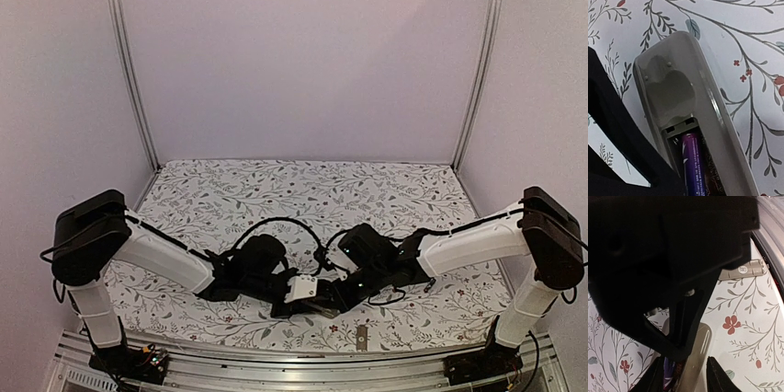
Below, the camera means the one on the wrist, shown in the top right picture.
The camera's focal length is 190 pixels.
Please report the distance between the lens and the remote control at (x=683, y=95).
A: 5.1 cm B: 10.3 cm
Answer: B
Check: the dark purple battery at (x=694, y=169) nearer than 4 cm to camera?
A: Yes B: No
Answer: B
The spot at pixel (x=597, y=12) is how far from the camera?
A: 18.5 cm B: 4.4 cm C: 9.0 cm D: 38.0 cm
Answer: A
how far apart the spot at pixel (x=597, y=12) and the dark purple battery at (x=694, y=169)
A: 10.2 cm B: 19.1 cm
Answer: B
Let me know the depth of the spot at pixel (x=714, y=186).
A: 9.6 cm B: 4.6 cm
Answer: A
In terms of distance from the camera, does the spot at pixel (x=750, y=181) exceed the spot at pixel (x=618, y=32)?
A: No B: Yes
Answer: A
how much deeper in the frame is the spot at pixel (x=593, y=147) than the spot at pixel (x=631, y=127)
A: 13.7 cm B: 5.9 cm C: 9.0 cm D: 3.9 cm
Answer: C
